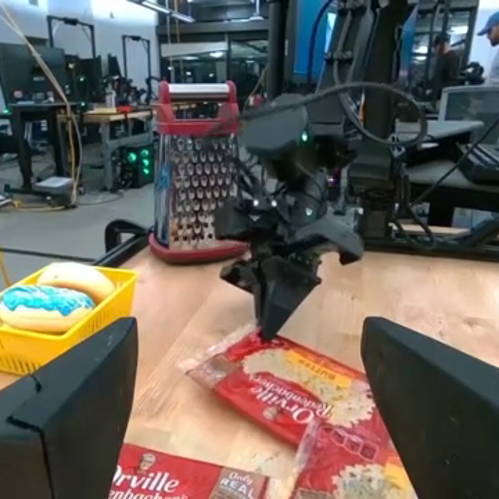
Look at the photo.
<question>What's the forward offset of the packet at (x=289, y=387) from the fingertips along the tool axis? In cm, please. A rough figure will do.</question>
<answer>21 centimetres</answer>
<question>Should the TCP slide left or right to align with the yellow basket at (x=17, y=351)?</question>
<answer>left</answer>
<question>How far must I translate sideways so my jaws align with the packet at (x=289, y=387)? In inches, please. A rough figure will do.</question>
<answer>right by 2 inches</answer>
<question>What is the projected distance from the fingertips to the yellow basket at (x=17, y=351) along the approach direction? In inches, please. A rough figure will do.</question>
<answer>9 inches</answer>
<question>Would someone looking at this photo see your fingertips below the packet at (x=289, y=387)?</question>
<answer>no</answer>
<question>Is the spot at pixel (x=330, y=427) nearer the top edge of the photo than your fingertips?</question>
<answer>no</answer>
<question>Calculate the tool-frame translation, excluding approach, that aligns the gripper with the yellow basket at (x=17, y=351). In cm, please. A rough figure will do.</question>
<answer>left by 17 centimetres; down by 15 centimetres</answer>
